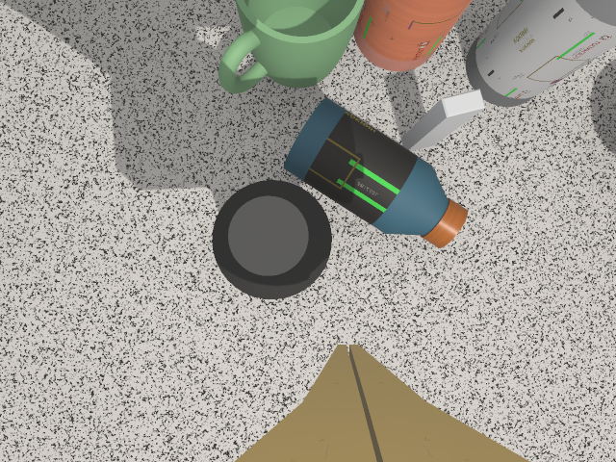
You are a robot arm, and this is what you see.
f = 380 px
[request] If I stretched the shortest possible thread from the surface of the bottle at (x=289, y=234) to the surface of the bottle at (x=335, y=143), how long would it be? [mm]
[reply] 14
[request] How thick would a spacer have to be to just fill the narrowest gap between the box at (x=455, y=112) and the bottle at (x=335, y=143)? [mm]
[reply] 9
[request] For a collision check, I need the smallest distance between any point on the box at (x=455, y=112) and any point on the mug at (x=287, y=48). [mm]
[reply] 62
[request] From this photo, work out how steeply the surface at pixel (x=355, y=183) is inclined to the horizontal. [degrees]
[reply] 34
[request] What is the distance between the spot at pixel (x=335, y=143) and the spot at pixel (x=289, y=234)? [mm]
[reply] 92
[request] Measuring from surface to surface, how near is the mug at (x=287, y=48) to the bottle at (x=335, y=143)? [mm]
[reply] 18
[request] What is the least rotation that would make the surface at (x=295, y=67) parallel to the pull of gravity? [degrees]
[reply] 3
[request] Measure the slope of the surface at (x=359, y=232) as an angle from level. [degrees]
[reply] 0
